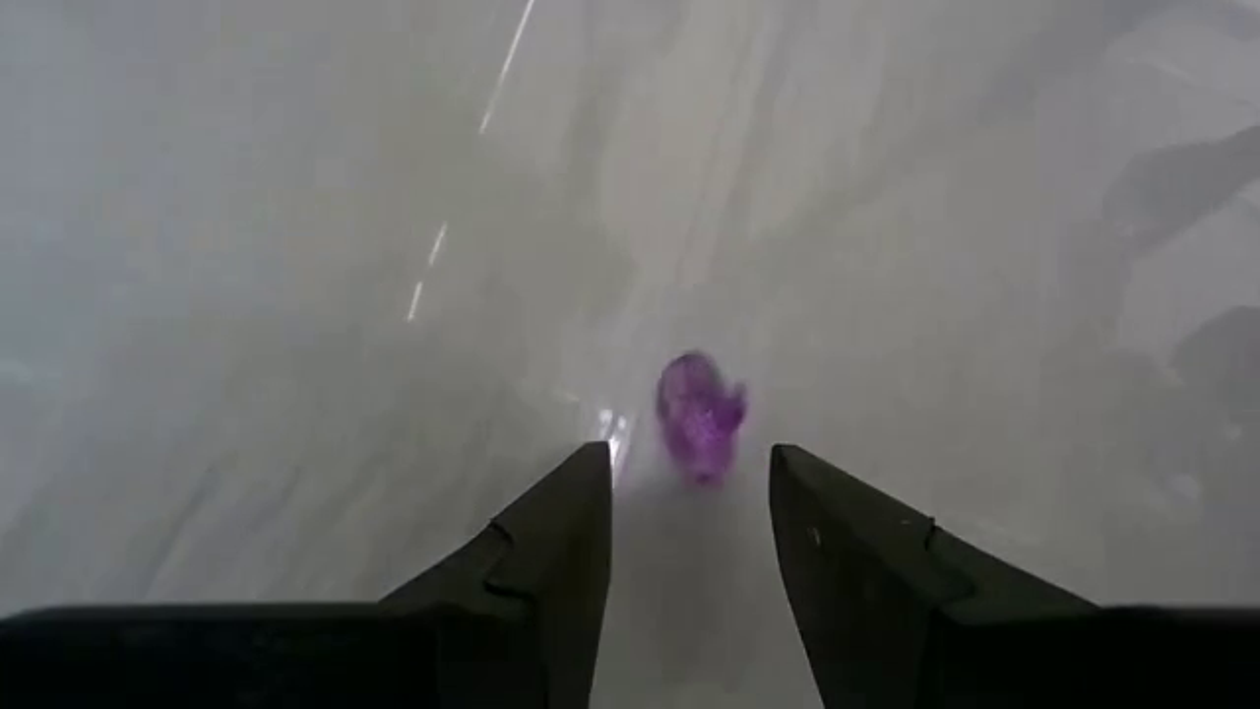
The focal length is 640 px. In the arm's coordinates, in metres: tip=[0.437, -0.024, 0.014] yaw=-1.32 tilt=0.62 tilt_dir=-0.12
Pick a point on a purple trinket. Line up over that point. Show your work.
Purple trinket: pixel (699, 416)
Where the gripper would land: (671, 476)
Offset right in the image: about 0.006 m
Offset up in the image: about 0.012 m
Image right, in the arm's axes = (cos(yaw), sin(yaw)) = (cos(-1.32), sin(-1.32)) = (0.248, -0.969)
Image up, in the arm's axes = (-sin(yaw), cos(yaw)) = (0.969, 0.248)
Move = offset right * image right + offset up * image up = 0.006 * (0.248, -0.969) + 0.012 * (0.969, 0.248) = (0.013, -0.003) m
Target = tip + move = (0.437, -0.024) + (0.013, -0.003) = (0.450, -0.027) m
Length of the move = sqrt(0.013^2 + (-0.003)^2) = 0.013 m
Lined up to begin with (within 0.02 m)? 0.013 < 0.02, so yes
